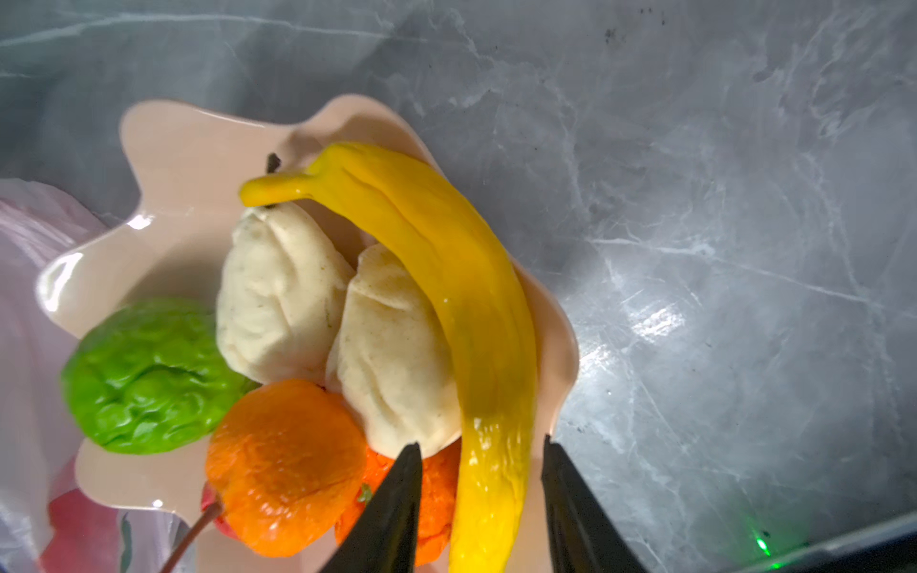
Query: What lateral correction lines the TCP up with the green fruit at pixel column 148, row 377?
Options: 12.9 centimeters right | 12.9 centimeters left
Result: 12.9 centimeters left
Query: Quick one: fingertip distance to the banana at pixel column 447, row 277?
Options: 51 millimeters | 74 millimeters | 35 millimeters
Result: 51 millimeters
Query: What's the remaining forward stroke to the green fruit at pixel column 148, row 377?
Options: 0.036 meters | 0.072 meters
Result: 0.036 meters
